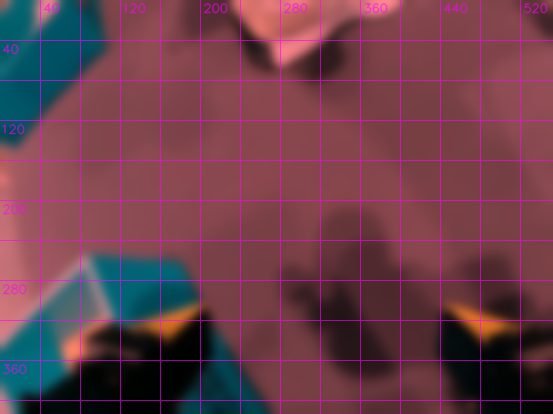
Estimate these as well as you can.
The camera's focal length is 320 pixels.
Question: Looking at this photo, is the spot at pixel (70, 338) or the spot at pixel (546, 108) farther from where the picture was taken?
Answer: the spot at pixel (70, 338)

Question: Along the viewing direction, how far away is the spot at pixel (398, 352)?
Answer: 282 millimeters

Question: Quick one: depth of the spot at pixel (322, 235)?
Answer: 322 millimeters

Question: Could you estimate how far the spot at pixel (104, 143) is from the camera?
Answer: 426 millimeters

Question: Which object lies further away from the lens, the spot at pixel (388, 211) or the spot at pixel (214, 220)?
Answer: the spot at pixel (214, 220)

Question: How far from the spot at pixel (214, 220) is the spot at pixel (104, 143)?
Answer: 230 millimeters

